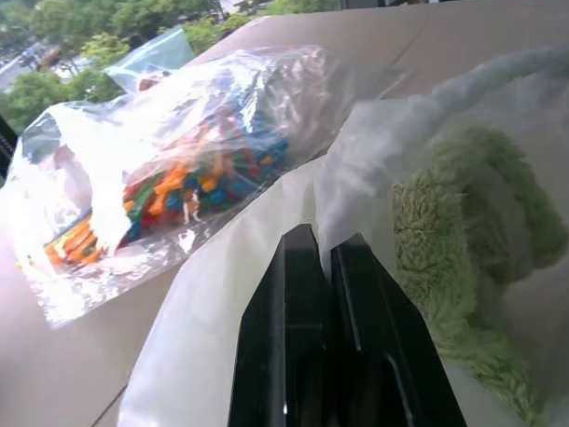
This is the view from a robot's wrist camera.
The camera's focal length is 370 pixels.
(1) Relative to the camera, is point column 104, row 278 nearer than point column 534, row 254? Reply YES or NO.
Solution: NO
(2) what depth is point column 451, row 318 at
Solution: approximately 111 mm
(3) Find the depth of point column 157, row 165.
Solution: approximately 305 mm
